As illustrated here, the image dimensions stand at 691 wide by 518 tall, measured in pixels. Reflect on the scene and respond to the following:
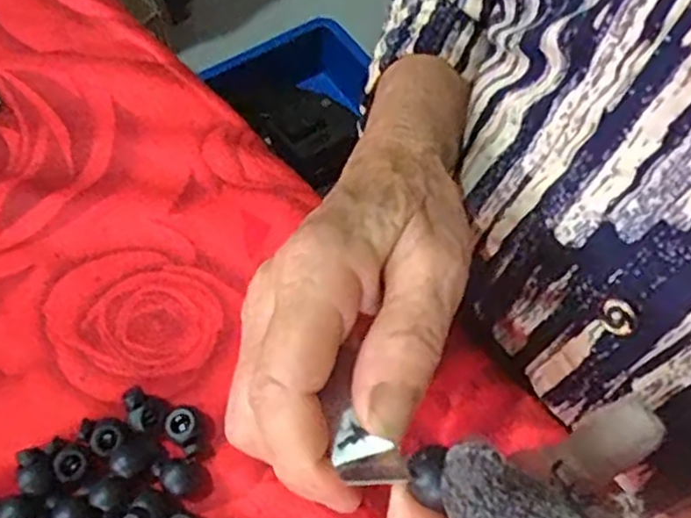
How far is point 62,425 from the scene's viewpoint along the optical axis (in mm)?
262

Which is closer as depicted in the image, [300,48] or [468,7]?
[468,7]

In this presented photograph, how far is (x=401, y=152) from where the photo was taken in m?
0.247

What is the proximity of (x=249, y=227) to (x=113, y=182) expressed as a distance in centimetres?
6.8

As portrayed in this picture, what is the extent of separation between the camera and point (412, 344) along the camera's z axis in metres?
0.196

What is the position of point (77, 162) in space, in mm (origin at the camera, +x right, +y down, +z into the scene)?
(-127, -46, 322)

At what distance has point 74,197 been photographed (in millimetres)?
308

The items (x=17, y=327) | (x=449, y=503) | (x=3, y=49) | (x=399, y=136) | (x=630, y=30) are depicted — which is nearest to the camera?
(x=449, y=503)

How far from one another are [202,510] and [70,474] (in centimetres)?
5.1

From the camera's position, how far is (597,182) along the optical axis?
22.2cm

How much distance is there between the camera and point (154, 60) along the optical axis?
14.13 inches

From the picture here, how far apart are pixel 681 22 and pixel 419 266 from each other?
89 mm

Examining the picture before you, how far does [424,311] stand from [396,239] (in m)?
0.025

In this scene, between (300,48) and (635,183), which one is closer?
(635,183)

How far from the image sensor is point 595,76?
0.216m

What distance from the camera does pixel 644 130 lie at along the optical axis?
204 millimetres

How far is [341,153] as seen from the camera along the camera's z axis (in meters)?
0.699

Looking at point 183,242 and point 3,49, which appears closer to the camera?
point 183,242

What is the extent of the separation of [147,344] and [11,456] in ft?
0.218

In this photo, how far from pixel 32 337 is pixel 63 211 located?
0.196ft

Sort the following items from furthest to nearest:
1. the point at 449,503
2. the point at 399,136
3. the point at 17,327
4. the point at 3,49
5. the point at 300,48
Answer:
the point at 300,48, the point at 3,49, the point at 17,327, the point at 399,136, the point at 449,503

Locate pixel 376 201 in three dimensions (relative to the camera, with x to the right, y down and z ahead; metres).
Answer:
(0.009, -0.018, 0.220)

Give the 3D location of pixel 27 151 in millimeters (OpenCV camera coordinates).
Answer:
(-150, -51, 321)
